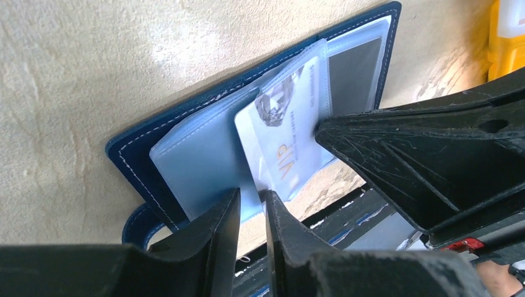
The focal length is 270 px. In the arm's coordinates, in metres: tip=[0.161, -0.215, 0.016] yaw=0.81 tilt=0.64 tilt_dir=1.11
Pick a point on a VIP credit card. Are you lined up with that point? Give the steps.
VIP credit card: at (276, 122)
Where the gripper would land if lowered vertically: (249, 191)
Gap right in the image ≈ 0.015 m
Gap up in the image ≈ 0.041 m
Image right, in the arm's axes = (cos(yaw), sin(yaw)) = (cos(0.81), sin(0.81)) = (0.689, 0.724)
Image up, in the arm's axes = (-sin(yaw), cos(yaw)) = (-0.724, 0.689)
Move = gap right · image right + gap up · image up = 0.015 · (0.689, 0.724) + 0.041 · (-0.724, 0.689) = (-0.019, 0.039) m
New position = tip + move = (0.161, -0.215) + (-0.019, 0.039) = (0.142, -0.176) m
Distance to move = √((-0.019)² + 0.039²) = 0.043 m
Lined up (within 0.02 m)? 0.043 ≥ 0.02, so no
